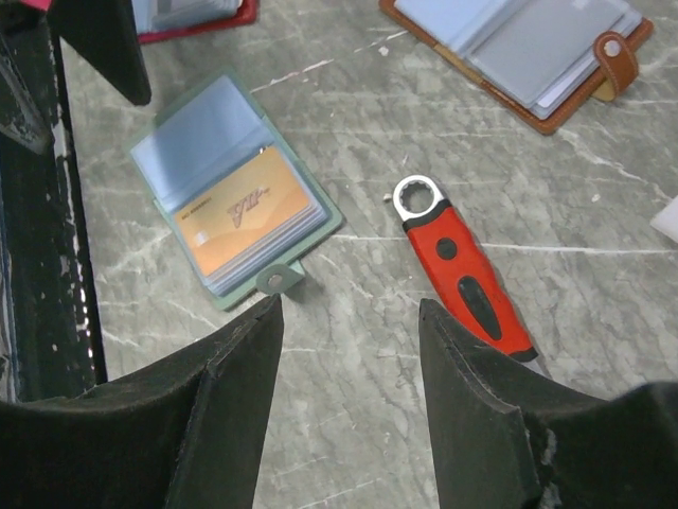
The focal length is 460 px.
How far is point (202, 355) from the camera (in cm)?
9.5
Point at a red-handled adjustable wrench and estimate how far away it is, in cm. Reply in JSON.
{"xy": [455, 262], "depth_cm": 27.8}
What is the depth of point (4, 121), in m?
0.222
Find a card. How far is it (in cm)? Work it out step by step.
Pixel: (252, 202)
Edges: (188, 246), (294, 173)
Apparent size = √((294 − 188)² + (246 − 173)²) = 129 px
Real size ≈ 8.7 cm
Distance = focal length × real size ÷ apparent size = 460 × 8.7 ÷ 129 = 31.0 cm
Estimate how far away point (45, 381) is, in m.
0.325
